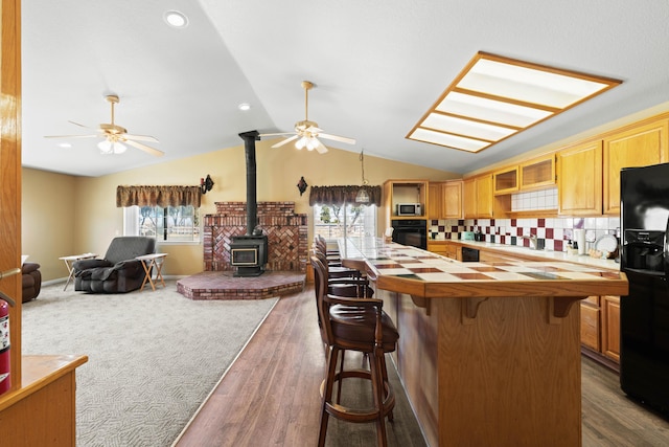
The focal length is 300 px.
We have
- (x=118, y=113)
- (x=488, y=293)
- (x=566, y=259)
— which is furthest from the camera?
(x=118, y=113)

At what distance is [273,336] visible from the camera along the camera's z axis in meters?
3.24

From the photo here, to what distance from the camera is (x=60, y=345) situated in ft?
9.98

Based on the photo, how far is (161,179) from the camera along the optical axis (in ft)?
21.1

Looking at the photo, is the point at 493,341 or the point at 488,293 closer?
the point at 488,293

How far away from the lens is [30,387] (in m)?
0.78

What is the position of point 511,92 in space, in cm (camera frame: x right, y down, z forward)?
(163, -120, 275)

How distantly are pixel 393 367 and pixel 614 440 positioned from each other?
137cm

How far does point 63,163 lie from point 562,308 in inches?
298

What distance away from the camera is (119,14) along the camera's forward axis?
2525 mm

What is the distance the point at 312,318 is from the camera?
382cm

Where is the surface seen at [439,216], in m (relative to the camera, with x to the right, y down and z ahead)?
(1.99, -0.14, 5.66)

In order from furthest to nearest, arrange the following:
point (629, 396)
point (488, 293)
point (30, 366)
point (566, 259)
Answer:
point (566, 259), point (629, 396), point (488, 293), point (30, 366)

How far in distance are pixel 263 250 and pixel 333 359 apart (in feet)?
14.6

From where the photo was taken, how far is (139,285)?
545 cm

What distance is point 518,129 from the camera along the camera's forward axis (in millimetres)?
3432

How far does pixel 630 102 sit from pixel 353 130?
325cm

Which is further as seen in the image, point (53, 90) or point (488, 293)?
point (53, 90)

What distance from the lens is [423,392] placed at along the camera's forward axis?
1.69m

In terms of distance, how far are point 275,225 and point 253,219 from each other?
1.91 feet

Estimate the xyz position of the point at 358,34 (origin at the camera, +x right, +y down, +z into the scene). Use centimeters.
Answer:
(19, -151, 237)

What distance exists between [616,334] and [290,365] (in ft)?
8.59

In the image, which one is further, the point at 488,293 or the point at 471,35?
the point at 471,35
